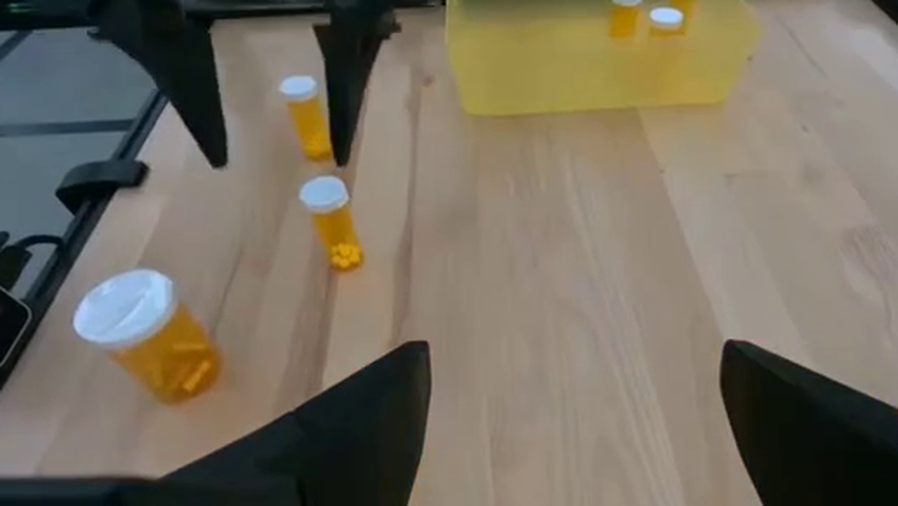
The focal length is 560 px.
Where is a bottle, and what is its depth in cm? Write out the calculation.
Location: (132, 320)
Opposite edges: (97, 285), (214, 379)
Size in pixels = sqrt((214 - 97)^2 + (379 - 285)^2) = 150 px
Real size: about 7.6 cm
Distance = focal length * real size / size in pixels = 560 * 7.6 / 150 = 28.4 cm
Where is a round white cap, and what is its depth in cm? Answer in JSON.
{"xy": [299, 86], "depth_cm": 40.8}
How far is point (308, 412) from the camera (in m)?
0.074
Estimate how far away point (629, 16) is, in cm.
49.8
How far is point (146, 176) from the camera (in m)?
0.439
